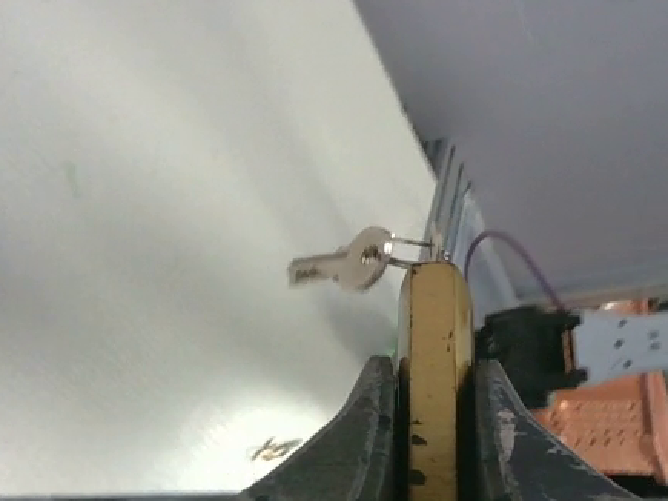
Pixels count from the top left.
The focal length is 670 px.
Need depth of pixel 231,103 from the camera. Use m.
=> About 0.443 metres.
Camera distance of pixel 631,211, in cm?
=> About 82.9 centimetres.
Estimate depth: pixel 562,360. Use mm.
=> About 529 millimetres.
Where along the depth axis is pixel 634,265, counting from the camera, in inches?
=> About 35.2 inches.
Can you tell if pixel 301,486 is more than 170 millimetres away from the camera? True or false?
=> False.
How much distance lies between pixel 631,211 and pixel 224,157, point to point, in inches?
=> About 23.9 inches.
